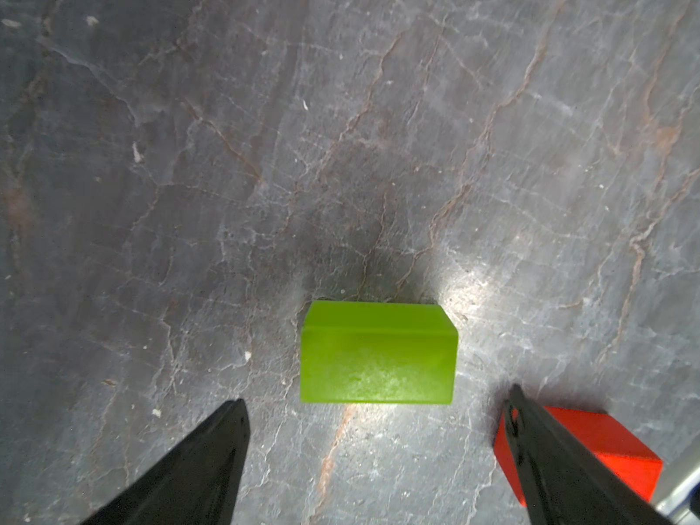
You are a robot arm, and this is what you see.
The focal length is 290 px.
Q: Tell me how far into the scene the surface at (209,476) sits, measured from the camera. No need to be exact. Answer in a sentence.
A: The distance between the camera and the surface at (209,476) comes out to 0.08 m.
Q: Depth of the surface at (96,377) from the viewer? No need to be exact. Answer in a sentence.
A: In this image, the depth of the surface at (96,377) is roughly 0.15 m.
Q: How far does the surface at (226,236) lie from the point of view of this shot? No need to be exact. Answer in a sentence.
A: From the viewpoint of this photo, the surface at (226,236) is 0.13 m away.
